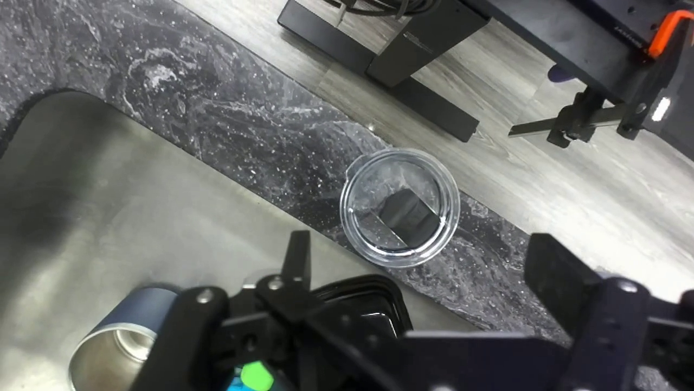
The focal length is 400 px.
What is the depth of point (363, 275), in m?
0.458
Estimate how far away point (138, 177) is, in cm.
42.1
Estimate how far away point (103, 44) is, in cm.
27.4
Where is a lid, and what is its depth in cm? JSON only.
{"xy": [398, 199], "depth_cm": 29.4}
